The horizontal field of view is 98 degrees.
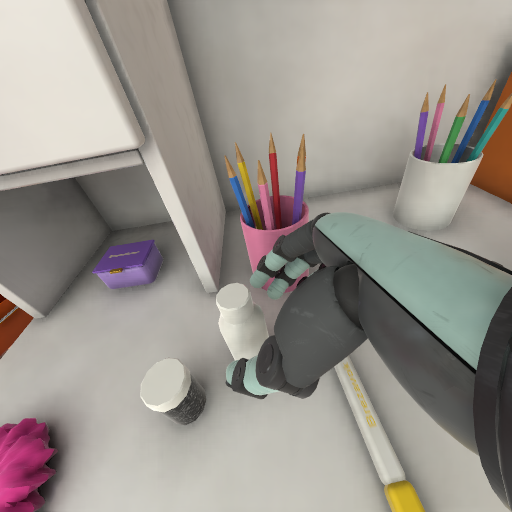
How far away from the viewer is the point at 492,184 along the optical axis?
34.2 cm

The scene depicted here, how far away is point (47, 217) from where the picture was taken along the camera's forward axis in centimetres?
31.9

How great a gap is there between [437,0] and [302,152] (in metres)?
0.31

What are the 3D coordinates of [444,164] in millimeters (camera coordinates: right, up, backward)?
(214, 104, -252)

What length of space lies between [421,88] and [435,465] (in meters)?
0.44

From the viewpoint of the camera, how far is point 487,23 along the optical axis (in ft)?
0.93

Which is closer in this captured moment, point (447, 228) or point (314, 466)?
point (314, 466)

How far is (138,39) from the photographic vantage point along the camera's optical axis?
164 millimetres

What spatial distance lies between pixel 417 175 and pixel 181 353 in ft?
1.14

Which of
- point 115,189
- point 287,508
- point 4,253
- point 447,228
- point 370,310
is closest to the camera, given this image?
point 370,310

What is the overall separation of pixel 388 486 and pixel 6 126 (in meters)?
0.32

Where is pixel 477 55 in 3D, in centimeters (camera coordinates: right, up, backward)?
(30.1, 27.3, -30.3)

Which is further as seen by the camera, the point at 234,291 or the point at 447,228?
the point at 447,228

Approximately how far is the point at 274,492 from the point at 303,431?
0.04 m

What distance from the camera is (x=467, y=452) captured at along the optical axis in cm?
14.5

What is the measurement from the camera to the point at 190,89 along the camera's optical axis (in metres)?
0.30

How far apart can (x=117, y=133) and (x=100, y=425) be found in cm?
23.3

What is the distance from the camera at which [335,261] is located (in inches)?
3.44

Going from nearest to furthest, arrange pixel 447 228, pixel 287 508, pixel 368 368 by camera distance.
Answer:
pixel 287 508
pixel 368 368
pixel 447 228

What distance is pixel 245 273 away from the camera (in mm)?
300

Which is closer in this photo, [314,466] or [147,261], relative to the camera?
[314,466]

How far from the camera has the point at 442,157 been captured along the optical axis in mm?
251

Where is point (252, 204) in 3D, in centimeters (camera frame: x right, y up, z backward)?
(-0.4, 5.7, -24.5)
